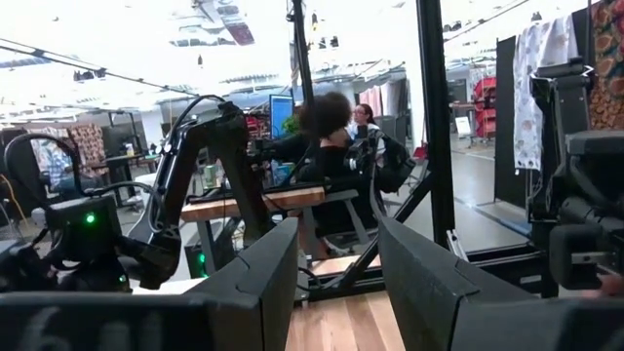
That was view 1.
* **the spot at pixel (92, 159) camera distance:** 5.22 m
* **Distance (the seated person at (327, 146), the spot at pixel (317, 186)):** 0.24 m
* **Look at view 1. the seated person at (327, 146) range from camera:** 1.82 m
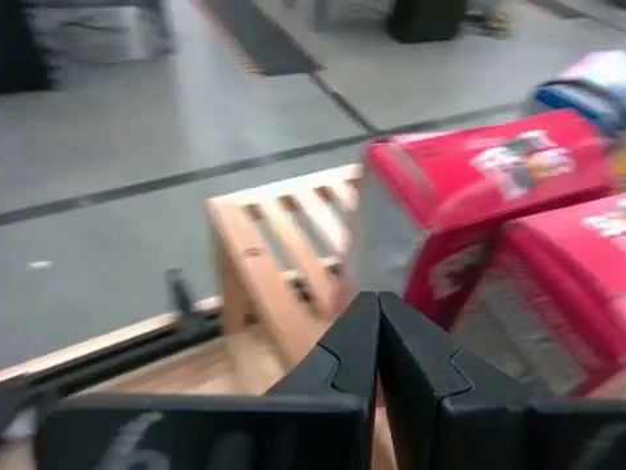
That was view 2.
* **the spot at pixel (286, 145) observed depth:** 2.16 m
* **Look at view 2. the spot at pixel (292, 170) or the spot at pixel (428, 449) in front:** the spot at pixel (428, 449)
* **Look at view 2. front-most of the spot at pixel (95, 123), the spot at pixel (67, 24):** the spot at pixel (95, 123)
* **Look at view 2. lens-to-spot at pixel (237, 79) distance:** 2.61 m
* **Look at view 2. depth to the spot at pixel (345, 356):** 0.07 m
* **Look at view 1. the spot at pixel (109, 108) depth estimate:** 5.28 m
